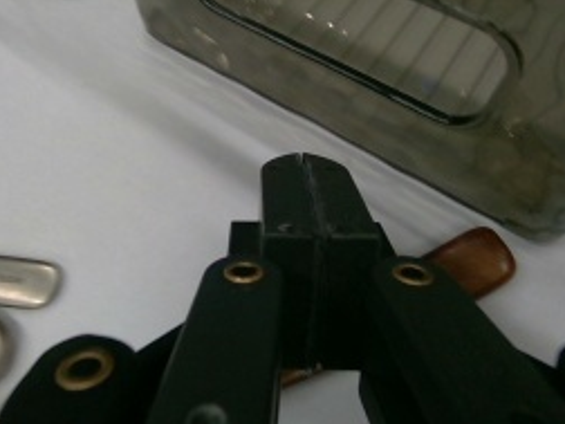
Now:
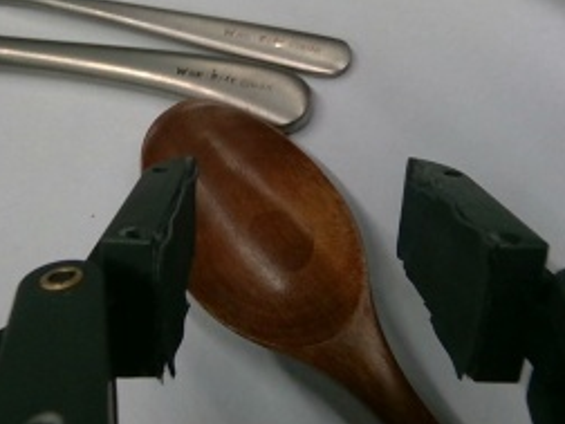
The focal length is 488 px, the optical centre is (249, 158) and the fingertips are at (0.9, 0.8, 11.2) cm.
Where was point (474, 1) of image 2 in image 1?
[187, 199]
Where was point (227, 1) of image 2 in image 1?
out of view
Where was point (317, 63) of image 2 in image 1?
[25, 293]
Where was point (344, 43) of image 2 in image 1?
[54, 265]
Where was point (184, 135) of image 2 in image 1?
out of view
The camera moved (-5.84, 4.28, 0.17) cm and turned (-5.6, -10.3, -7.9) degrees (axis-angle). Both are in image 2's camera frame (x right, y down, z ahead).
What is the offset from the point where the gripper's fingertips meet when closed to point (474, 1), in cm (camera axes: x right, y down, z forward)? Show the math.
In image 1: (187, 199)
Lens distortion: small
With the camera's turn undone = (187, 199) rotated by (5.6, 10.3, 7.9) degrees = (273, 148)
Parallax in x = 273 − 474 = -201 px
Pixels from centre = 273 − 249 = 24 px
Depth = (focal length × move right − pixels from centre × move ahead) / parallax = (488 × (-5.84) − 24 × 0.17) / (-201) = (-2849.92 − 4.08) / (-201) = -2854 / (-201) = 14.2 cm
Right of the camera = (x − centre x) × depth / focal length = (474 − 249) × 14.2 / 488 = 6.5 cm
Down from the camera = (y − centre y) × depth / focal length = (1 − 158) × 14.2 / 488 = -4.6 cm
Offset = (right, down, depth) − fingertips = (6.5, -4.6, 14.2) − (0.9, 0.8, 11.2) = (5.6, -5.4, 3.0) cm
Would the fingertips close on that exact spot? no
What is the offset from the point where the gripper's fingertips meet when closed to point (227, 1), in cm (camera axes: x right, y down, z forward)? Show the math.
In image 1: out of view, so can't triangulate
Depth ≈ 15.6 cm
Right of the camera = (x − centre x) × depth / focal length = (227 − 249) × 15.6 / 488 = -0.7 cm
Down from the camera = (y − centre y) × depth / focal length = (1 − 158) × 15.6 / 488 = -5.0 cm
Offset = (right, down, depth) − fingertips = (-0.7, -5.0, 15.6) − (0.9, 0.8, 11.2) = (-1.6, -5.8, 4.4) cm
Would the fingertips close on that exact spot? no
